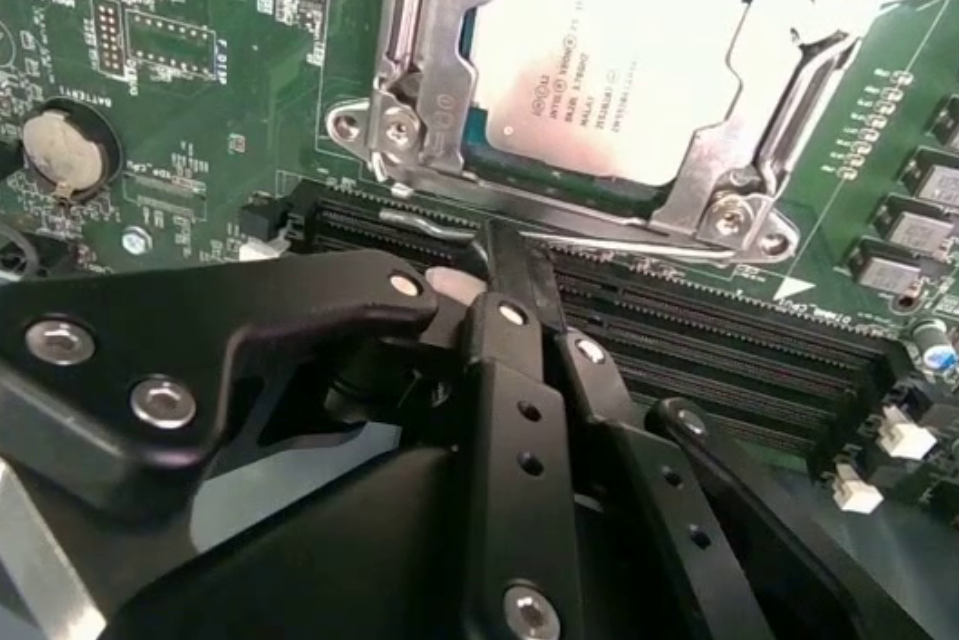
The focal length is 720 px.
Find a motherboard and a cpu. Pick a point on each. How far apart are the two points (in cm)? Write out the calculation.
Motherboard: at (153, 35), depth ≈ 15.4 cm
Cpu: at (635, 55), depth ≈ 12.9 cm
Gap across the image ≈ 9.9 cm
Depth gap = 15.4 − 12.9 = 2.5 cm
Total distance = √(gap across the image² + depth gap²) = √(9.9² + 2.5²) = 10.2 cm
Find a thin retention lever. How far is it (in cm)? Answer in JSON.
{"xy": [606, 243], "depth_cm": 16.1}
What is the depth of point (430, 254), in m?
0.167
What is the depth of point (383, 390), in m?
0.109
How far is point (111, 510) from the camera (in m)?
0.068
